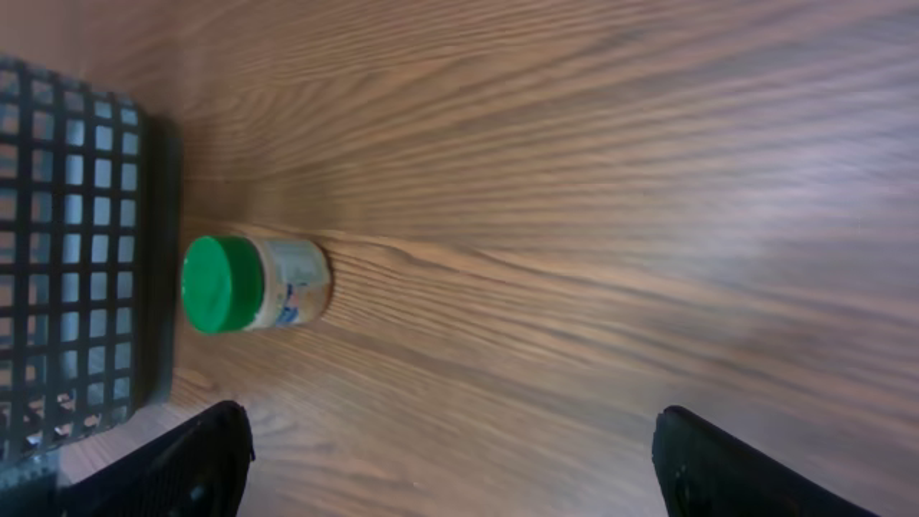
Euclidean distance to the jar near (256, 280) from fingertips (cm): 25.1
L/R offset from the jaws to the green lid near (221, 267) (cm; use signs: + is left): +15.2
fingers to the green lid near (221, 267) forward along the gripper's pointing direction (cm): 19.6
